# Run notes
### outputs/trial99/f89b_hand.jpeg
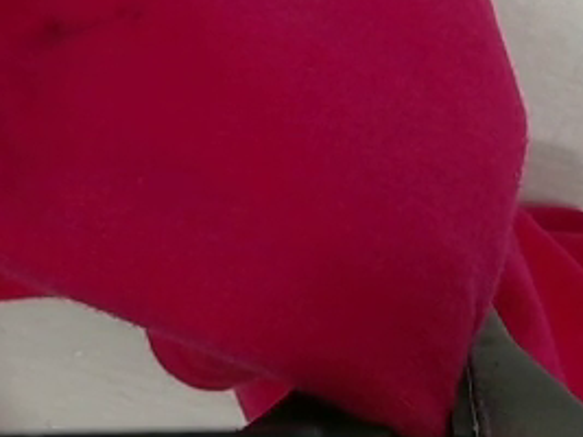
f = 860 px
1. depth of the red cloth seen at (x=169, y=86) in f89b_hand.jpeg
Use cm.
15.3
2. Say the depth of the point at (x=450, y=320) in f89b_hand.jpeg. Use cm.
11.0
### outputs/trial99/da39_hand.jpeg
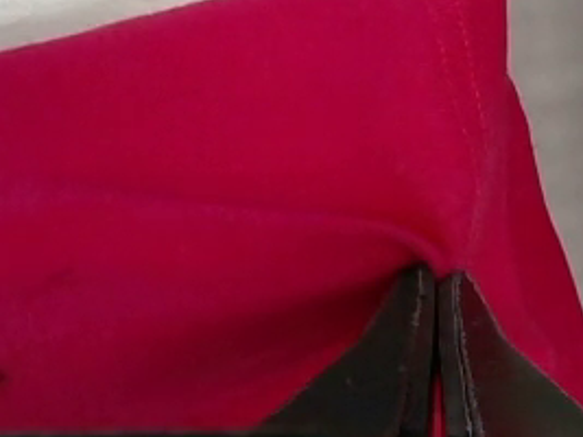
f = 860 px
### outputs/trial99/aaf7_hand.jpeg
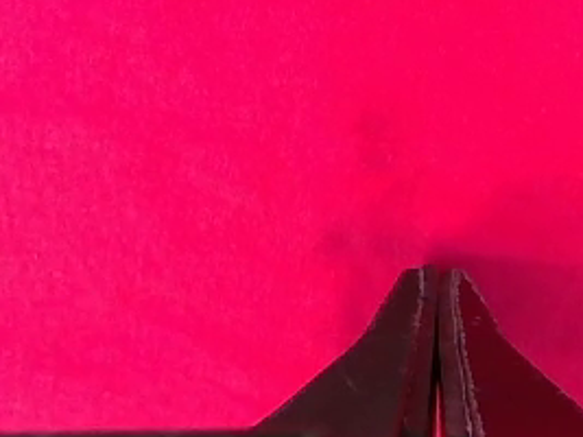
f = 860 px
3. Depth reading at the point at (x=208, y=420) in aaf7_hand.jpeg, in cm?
17.6
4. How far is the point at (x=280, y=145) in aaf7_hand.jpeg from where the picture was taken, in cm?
15.1
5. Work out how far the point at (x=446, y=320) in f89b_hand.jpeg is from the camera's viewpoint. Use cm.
11.0
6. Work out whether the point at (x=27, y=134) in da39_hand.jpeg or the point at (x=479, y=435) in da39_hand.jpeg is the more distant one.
point at (x=27, y=134) in da39_hand.jpeg
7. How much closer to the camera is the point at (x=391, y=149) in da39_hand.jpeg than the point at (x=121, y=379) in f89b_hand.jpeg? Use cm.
8.8
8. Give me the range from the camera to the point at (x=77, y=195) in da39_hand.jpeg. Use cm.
15.9
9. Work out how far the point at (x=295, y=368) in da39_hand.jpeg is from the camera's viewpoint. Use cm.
17.6
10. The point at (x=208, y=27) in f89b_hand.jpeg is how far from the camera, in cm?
15.6
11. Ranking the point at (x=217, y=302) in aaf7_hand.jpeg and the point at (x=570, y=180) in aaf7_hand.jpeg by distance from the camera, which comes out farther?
point at (x=217, y=302) in aaf7_hand.jpeg
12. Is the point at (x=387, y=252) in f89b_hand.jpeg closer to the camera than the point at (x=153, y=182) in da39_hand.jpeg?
yes
